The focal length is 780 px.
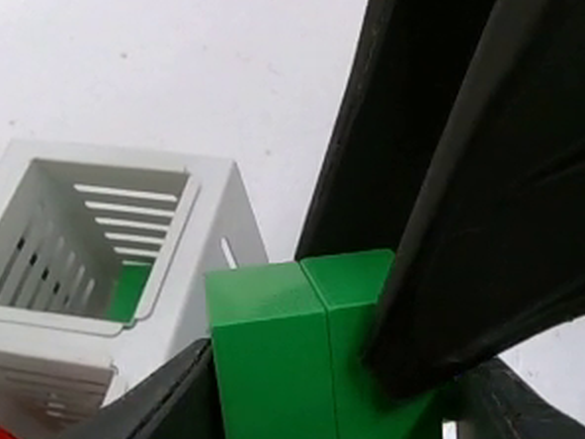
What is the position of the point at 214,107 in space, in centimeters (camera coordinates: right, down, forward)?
(-5.2, -7.6, 54.5)

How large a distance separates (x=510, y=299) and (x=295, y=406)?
0.039 meters

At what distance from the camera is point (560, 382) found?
15.11 inches

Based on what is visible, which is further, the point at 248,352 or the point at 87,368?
the point at 87,368

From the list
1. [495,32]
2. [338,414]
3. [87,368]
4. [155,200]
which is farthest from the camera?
[155,200]

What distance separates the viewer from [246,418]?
0.127m

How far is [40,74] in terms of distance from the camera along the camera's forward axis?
59.5 cm

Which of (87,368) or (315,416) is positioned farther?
(87,368)

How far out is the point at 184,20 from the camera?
0.606 meters

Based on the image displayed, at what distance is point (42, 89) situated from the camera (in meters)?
0.584

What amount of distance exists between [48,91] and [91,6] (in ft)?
0.303

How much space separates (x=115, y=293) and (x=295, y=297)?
0.290 m

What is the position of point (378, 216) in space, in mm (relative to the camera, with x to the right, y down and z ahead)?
(18, -1, 161)

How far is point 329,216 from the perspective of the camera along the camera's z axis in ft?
0.519

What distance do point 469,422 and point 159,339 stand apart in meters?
0.185

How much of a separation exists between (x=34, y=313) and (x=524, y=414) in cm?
24.3

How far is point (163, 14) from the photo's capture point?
0.613 meters

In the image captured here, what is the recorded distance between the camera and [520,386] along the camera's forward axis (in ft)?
0.368

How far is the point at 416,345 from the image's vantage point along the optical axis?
0.118 metres

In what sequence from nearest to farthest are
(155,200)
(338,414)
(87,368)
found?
(338,414), (87,368), (155,200)

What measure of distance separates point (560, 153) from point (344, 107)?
0.177ft

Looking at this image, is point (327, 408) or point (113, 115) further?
point (113, 115)

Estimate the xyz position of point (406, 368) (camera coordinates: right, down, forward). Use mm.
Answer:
(18, 24, 120)
